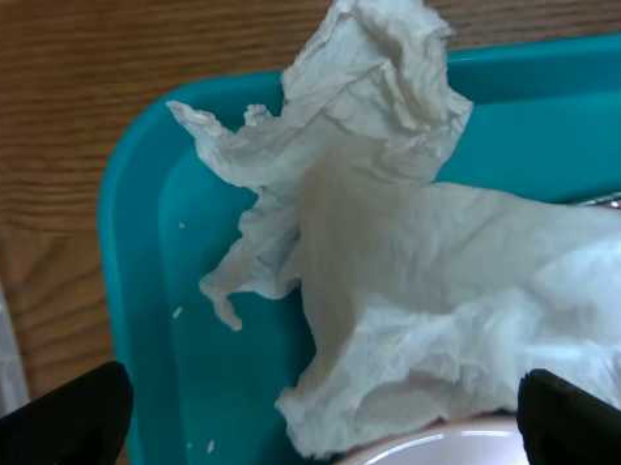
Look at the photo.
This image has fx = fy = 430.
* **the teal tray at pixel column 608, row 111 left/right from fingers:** right by 3.7 in
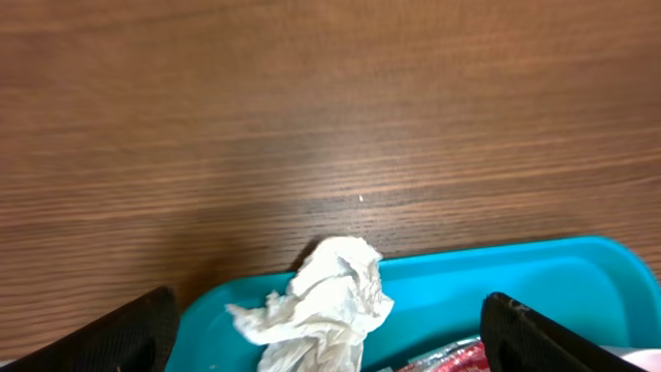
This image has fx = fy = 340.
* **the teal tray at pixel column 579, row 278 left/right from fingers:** right by 6.5 in
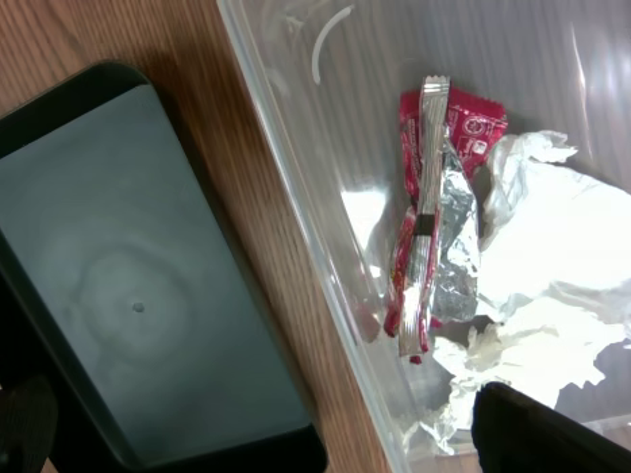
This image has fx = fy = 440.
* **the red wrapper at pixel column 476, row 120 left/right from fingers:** right by 3.8 in
